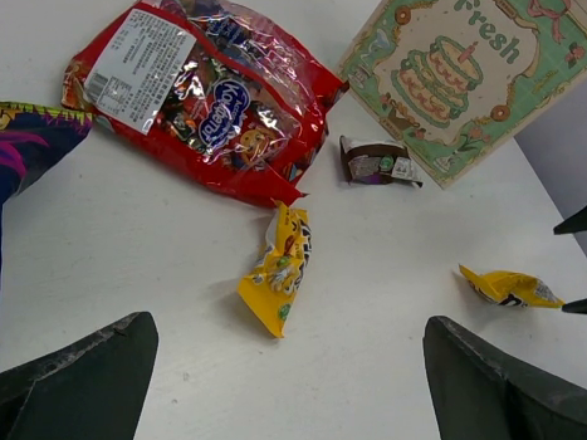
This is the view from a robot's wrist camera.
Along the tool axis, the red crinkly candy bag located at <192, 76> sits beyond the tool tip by 32.1cm.
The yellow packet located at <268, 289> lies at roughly 40.3cm from the camera.
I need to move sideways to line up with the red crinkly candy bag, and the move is 9.5cm to the left.
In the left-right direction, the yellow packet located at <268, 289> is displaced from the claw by 2.6cm to the left.
